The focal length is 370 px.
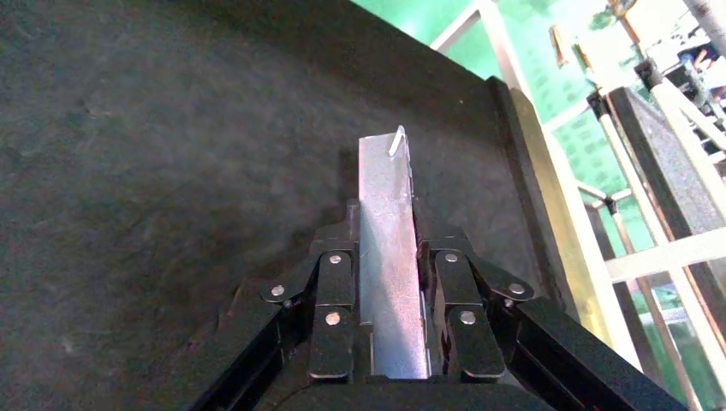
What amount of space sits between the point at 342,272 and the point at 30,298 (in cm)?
8.9

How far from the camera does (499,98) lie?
34.9 centimetres

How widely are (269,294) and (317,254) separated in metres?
0.026

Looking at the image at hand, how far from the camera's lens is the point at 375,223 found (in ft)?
0.516

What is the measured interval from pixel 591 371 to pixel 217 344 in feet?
0.278

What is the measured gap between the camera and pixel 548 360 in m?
0.093

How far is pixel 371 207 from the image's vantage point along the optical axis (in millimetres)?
162

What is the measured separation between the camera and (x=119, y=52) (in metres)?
0.145

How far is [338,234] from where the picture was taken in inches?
5.64

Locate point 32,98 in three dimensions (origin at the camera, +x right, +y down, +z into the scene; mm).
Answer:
(-109, -37, 121)

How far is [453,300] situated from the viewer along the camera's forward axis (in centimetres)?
10.2

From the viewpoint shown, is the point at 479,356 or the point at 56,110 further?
the point at 56,110

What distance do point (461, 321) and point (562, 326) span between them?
26 millimetres

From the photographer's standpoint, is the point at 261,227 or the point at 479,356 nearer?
the point at 479,356

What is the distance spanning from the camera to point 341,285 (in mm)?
109

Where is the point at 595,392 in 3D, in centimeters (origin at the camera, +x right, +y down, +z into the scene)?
(5.1, 4.0, 8.1)

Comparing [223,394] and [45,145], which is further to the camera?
[45,145]

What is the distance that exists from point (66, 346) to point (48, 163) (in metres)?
0.058

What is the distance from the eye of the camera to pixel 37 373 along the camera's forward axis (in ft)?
0.330

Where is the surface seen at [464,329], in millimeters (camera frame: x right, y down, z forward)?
(25, 29, 92)

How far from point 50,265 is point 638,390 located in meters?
0.155
